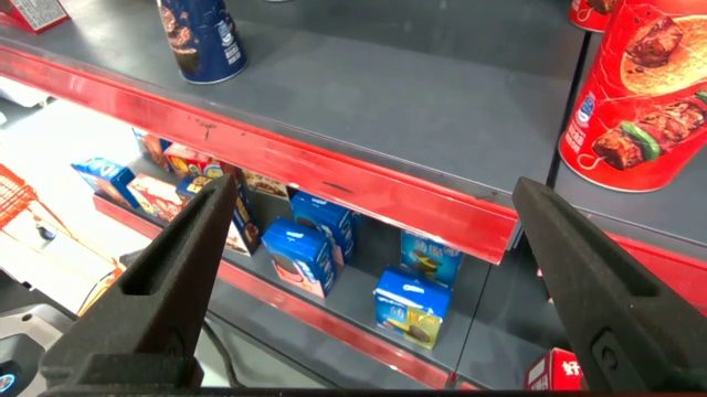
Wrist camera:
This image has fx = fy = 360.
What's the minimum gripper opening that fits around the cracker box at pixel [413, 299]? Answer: approximately 9.8 cm
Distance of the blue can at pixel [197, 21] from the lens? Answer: approximately 29.6 cm
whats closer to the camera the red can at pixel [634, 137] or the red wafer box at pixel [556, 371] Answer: the red can
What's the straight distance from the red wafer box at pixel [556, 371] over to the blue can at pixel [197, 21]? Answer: approximately 53.5 cm
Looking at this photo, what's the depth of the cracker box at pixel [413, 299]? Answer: approximately 49.8 cm
